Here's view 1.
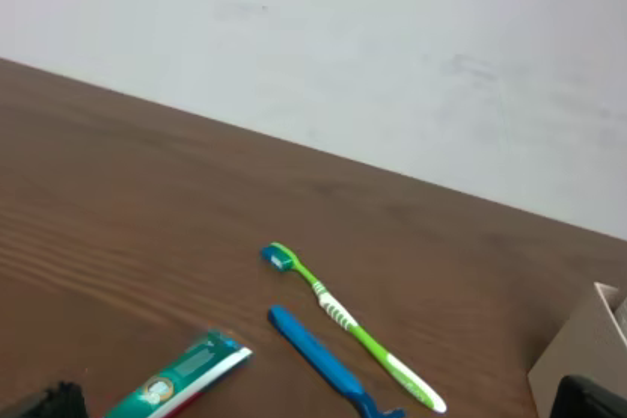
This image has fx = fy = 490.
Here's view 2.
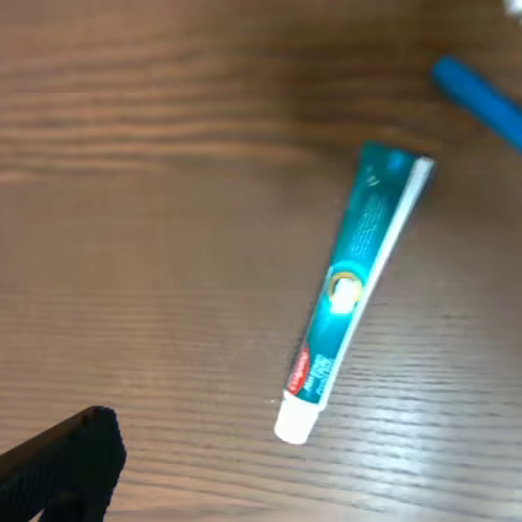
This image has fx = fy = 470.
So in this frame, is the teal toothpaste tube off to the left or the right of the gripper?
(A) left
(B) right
(B)
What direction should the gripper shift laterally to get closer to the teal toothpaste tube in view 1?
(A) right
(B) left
(B)
